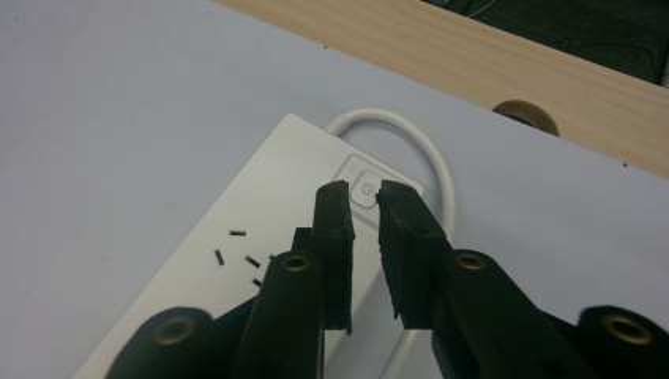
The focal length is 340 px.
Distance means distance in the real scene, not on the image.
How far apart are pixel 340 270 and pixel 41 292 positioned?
185 millimetres

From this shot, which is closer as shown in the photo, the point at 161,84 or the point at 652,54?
the point at 161,84

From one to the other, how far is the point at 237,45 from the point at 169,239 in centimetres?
14.0

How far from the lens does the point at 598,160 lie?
20.1cm

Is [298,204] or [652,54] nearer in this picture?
[298,204]

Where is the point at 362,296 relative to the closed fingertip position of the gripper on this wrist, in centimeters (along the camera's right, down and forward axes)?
(0.4, 4.1, 3.9)

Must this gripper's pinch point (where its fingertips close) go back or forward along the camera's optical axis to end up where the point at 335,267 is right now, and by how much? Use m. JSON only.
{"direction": "back", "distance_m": 0.038}

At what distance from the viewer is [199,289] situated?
152 millimetres

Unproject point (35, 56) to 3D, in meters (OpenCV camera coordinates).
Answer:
(-0.204, -0.091, 0.233)

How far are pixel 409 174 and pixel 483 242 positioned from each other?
0.055 metres

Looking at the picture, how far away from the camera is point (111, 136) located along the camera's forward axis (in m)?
0.210

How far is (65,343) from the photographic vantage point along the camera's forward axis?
0.166 metres

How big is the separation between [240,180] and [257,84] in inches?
3.27

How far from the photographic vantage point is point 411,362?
16.2 cm

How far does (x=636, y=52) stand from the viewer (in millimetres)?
1051

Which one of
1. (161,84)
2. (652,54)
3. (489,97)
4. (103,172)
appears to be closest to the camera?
(103,172)

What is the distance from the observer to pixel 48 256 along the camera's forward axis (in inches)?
7.15

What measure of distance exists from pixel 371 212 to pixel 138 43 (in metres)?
0.206

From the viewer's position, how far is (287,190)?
0.170 metres

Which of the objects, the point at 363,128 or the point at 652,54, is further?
the point at 652,54

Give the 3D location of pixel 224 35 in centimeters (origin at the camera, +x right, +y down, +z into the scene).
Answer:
(-7.7, -10.8, 24.1)

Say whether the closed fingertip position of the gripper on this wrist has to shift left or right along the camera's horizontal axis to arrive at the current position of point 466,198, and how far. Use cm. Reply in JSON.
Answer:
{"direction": "right", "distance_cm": 6.6}

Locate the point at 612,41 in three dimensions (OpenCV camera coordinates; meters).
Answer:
(0.875, -0.461, 1.068)

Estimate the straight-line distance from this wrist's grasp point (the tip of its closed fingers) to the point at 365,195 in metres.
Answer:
0.055

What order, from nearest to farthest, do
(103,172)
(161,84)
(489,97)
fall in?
(103,172) → (161,84) → (489,97)

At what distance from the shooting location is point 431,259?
0.245 ft

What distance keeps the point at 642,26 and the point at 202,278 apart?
1510mm
